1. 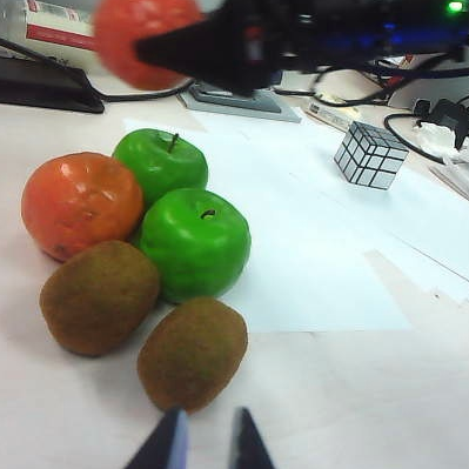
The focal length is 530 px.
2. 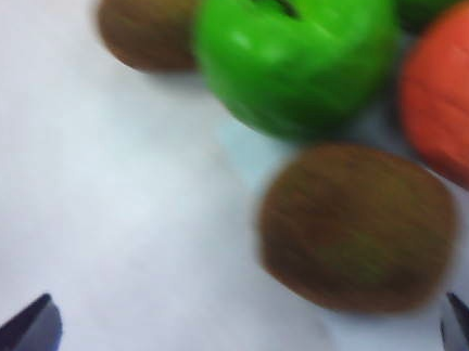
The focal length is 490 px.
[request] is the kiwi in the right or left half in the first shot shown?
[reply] left
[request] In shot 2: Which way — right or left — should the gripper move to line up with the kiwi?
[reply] right
